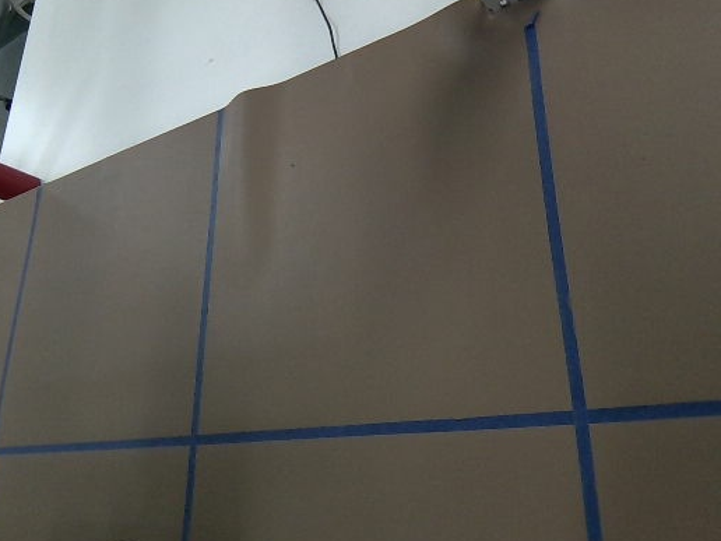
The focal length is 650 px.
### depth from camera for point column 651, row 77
Roughly 20 inches from the viewpoint.

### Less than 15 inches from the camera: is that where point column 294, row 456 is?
No

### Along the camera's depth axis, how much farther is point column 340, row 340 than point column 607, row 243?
Looks like 5 inches.

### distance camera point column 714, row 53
It's about 19 inches away.

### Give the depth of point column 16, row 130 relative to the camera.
Approximately 54 inches.

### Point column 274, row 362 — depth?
I'd estimate 25 inches.

